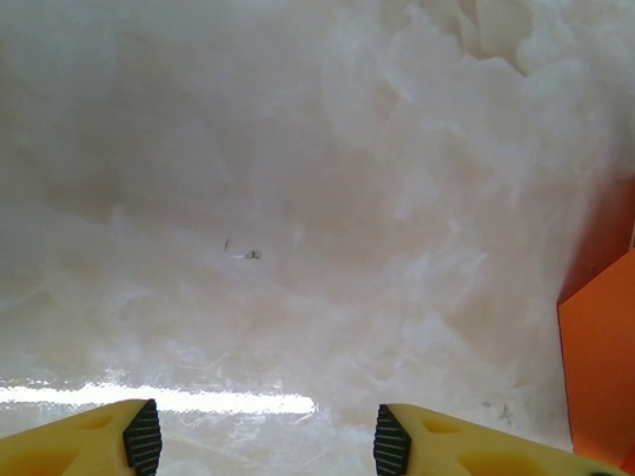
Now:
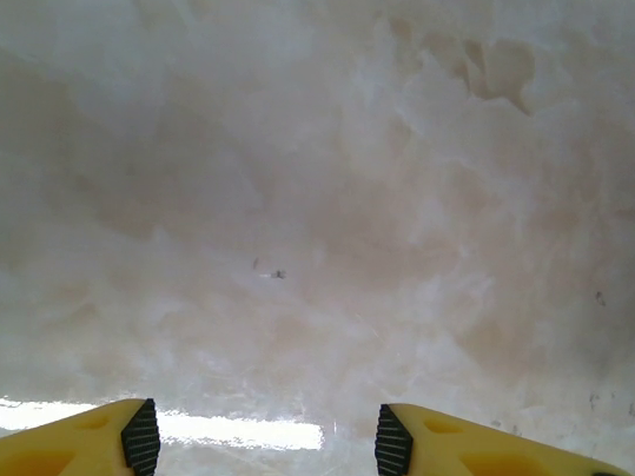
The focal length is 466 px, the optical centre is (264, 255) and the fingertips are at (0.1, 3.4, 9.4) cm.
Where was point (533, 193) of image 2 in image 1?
[530, 162]
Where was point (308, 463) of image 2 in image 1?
[289, 453]
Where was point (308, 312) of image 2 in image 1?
[286, 296]
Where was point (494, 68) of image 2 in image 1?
[489, 25]
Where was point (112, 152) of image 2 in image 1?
[59, 122]
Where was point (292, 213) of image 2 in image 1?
[268, 188]
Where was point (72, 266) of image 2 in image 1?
[21, 251]
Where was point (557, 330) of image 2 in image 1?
[552, 306]
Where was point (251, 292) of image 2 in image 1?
[223, 276]
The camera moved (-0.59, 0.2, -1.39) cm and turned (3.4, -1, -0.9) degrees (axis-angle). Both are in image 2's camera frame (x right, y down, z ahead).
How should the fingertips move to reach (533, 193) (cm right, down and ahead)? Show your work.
Same point in image 1: (530, 162)
Lens distortion: small
Without the rotation = (530, 162) rotated by (-3.4, 1, 0.9) degrees = (539, 194)
Parallax in x = 539 - 533 = 6 px, too small to triangulate
Depth ~ 20.8 cm
Right of the camera ~ 12.2 cm
Down from the camera ~ -2.8 cm
Offset = (right, down, depth) - fingertips = (12.2, -2.8, 20.8) - (0.1, 3.4, 9.4) = (12.1, -6.2, 11.4) cm
Between the fingers? no
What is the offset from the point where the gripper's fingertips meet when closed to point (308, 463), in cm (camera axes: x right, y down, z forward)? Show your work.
Same point in image 1: (289, 453)
Lens distortion: small
Without the rotation = (289, 453) rotated by (-3.4, 1, 0.9) degrees = (295, 487)
Parallax in y = 487 - 463 = 24 px
Pixels from centre = 487 - 255 = 232 px
Depth = (focal length * move down - pixels from centre * move ahead) / parallax = (466 * 0.2 - 232 * (-1.39)) / 24 = (93.2 - (-322.48)) / 24 = 415.68 / 24 = 17.3 cm
Right of the camera = (x - centre x) * depth / focal length = (308 - 264) * 17.3 / 466 = 1.6 cm
Down from the camera = (y - centre y) * depth / focal length = (463 - 255) * 17.3 / 466 = 7.7 cm
Offset = (right, down, depth) - fingertips = (1.6, 7.7, 17.3) - (0.1, 3.4, 9.4) = (1.5, 4.3, 7.9) cm
Between the fingers? no
